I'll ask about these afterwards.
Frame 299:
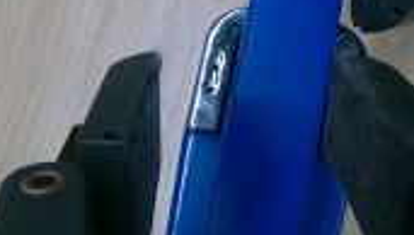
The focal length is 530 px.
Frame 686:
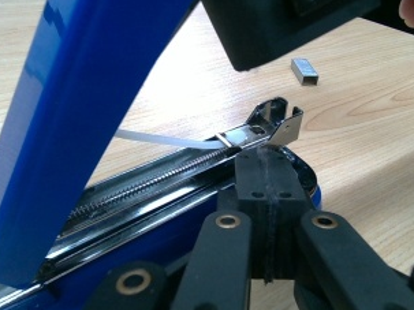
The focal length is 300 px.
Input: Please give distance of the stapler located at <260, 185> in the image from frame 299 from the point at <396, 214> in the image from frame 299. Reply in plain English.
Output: approx 4.2 centimeters
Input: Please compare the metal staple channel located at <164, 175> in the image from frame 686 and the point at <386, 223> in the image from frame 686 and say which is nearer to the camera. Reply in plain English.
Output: Should be the metal staple channel located at <164, 175> in the image from frame 686.
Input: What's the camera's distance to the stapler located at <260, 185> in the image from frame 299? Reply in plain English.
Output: It's 11.7 centimeters away.
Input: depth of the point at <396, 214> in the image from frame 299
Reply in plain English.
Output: It's roughly 7.7 centimeters from the lens.
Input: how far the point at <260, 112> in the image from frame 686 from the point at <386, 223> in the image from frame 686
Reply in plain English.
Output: Straight line: 7.4 centimeters.
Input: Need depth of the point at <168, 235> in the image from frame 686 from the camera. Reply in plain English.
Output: 8.9 centimeters, roughly.
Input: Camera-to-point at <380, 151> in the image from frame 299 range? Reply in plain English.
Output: 8.2 centimeters or so.
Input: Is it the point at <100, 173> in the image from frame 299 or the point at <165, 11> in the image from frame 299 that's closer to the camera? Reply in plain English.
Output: I'd say the point at <100, 173> in the image from frame 299.
